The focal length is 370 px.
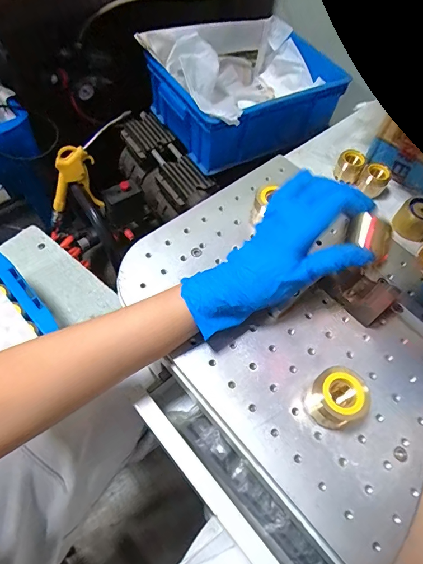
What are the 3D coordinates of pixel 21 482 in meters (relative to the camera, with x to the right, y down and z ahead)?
(-0.181, 0.191, 0.353)

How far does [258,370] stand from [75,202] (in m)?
0.58

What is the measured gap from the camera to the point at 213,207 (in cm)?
41.0

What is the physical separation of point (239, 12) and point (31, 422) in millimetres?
1019

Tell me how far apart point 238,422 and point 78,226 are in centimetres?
61.8

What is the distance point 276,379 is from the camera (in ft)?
1.04

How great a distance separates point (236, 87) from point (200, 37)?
0.16 meters

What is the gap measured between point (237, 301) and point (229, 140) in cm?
47.1

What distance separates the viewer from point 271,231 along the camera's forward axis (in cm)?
31.7

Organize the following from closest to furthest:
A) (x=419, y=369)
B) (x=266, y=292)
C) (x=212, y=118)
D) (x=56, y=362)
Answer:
(x=56, y=362)
(x=266, y=292)
(x=419, y=369)
(x=212, y=118)

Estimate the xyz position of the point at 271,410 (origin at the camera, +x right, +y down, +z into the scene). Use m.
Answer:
(0.049, 0.106, 0.304)

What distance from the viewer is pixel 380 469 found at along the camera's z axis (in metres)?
0.29

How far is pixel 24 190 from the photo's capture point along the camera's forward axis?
1.32 metres

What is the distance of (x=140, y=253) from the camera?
373 mm

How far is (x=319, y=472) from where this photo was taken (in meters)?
0.28

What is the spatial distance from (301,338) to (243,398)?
78mm

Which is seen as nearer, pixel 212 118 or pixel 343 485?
pixel 343 485

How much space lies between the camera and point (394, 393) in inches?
12.65

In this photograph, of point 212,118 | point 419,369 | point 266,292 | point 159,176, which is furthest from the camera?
point 159,176

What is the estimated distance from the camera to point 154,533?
85.5 centimetres

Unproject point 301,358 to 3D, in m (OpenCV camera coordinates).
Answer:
(0.080, 0.068, 0.329)

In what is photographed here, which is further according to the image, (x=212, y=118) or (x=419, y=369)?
(x=212, y=118)

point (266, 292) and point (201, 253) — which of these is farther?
point (201, 253)
